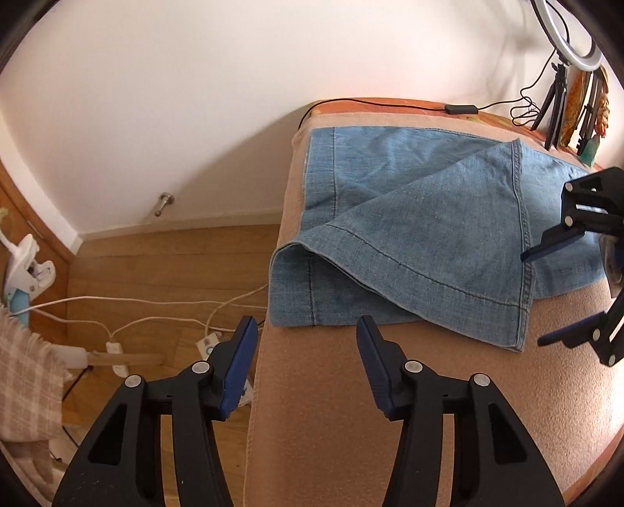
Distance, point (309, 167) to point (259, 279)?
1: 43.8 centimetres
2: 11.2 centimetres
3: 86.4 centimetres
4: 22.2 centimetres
1
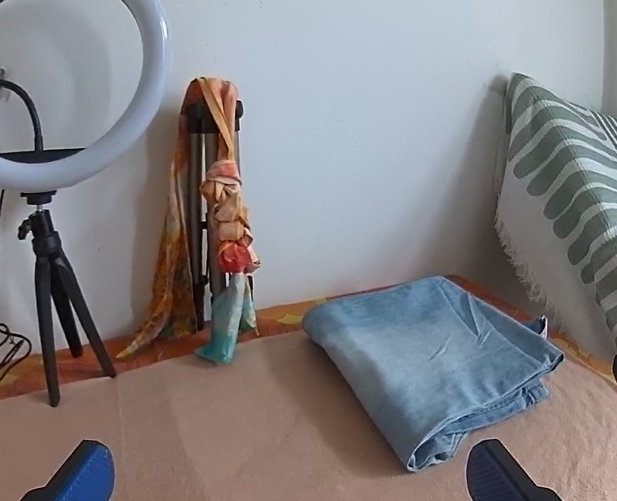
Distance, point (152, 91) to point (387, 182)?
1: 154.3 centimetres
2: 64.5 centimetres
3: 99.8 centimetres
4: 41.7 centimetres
4
